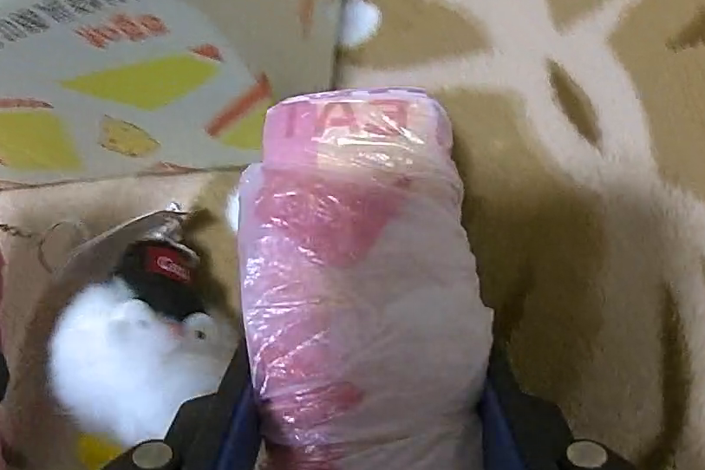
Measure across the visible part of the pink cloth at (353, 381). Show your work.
Physical size ~ 4.4 cm
Endpoints: (257, 390), (484, 369)
Size in the image = sqrt((484 - 257)**2 + (390 - 369)**2) = 228 px
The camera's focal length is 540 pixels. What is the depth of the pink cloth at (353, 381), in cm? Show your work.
Depth = focal length * physical size / size in the image = 540 * 4.4 / 228 = 10.4 cm
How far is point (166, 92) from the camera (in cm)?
14.2
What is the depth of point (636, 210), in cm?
15.1
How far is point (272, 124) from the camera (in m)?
0.129
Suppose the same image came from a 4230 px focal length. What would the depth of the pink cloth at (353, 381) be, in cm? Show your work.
Depth = focal length * physical size / size in the image = 4230 * 4.4 / 228 = 81.6 cm
